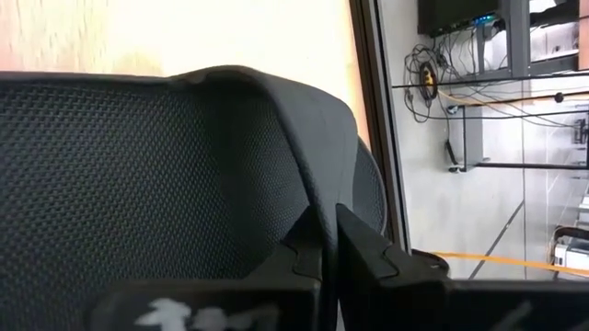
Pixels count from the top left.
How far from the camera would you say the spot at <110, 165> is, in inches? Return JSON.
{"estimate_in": 4.3}
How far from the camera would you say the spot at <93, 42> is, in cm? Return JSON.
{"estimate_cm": 13.8}
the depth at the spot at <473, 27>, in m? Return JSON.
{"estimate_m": 1.937}
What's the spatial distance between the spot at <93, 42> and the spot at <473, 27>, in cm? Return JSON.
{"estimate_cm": 236.0}
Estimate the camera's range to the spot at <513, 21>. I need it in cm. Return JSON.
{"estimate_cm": 188.0}
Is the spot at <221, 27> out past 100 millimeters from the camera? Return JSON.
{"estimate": true}
